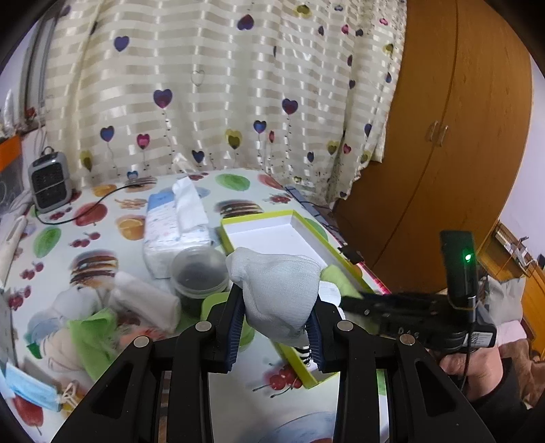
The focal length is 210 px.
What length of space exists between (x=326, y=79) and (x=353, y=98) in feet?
0.557

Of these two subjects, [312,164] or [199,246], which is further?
[312,164]

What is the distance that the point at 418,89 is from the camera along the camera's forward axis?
603mm

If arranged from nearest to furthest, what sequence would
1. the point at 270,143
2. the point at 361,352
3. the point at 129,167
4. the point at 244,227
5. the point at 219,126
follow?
the point at 361,352, the point at 244,227, the point at 129,167, the point at 219,126, the point at 270,143

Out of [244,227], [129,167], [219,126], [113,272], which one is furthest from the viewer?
[219,126]

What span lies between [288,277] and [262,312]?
20 millimetres

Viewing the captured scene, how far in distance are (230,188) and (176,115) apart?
32.6 cm

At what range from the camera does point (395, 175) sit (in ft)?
2.779

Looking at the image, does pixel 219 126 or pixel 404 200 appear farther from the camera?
pixel 404 200

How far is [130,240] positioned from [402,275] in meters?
1.095

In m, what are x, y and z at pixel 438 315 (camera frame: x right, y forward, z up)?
(0.153, 0.135, -0.077)

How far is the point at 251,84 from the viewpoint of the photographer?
0.551m

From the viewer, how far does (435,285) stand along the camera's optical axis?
72.7cm

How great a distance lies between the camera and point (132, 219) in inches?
13.51

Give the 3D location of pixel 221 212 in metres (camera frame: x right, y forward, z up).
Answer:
(-0.102, 0.420, 0.039)

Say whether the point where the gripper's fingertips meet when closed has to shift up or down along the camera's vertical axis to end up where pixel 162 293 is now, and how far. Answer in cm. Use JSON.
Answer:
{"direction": "down", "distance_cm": 3.5}

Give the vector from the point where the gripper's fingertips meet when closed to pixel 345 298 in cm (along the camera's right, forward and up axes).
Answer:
(8.1, 8.1, -3.8)

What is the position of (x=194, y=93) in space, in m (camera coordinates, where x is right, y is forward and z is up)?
(-0.230, 0.495, 0.411)

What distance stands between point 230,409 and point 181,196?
0.284m

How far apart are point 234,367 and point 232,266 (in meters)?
0.156

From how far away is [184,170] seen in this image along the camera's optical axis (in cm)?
64.9

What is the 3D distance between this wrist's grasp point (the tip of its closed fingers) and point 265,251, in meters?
0.218

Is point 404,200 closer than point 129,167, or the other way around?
point 129,167

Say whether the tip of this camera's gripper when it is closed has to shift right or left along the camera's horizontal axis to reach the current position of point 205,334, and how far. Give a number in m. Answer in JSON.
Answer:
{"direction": "left", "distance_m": 0.025}

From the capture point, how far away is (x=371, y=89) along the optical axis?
690mm

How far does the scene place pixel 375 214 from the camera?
3.232 feet

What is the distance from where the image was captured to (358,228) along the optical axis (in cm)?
109.1
